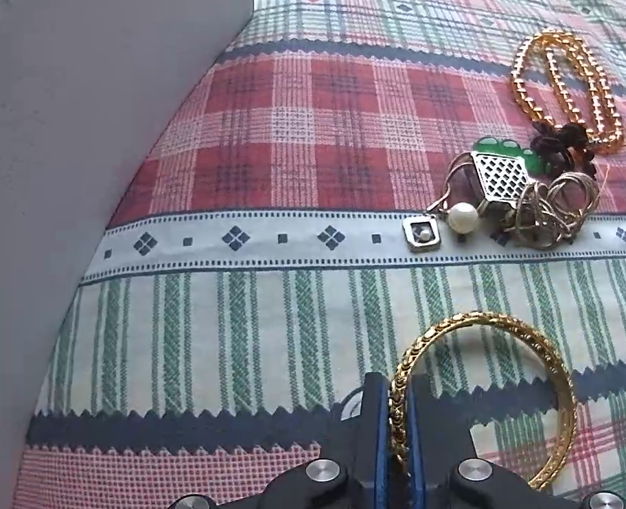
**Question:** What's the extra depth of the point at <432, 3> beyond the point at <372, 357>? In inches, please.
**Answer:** ~3.6 in

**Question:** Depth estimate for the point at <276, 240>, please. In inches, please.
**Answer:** ~5.8 in

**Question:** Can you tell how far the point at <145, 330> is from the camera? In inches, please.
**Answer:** ~5.2 in

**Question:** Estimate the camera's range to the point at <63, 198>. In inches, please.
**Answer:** ~4.7 in

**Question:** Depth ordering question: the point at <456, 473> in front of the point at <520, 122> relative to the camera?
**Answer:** yes

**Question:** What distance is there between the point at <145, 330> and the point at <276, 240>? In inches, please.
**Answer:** ~2.1 in

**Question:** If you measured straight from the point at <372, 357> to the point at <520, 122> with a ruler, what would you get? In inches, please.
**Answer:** ~5.3 in

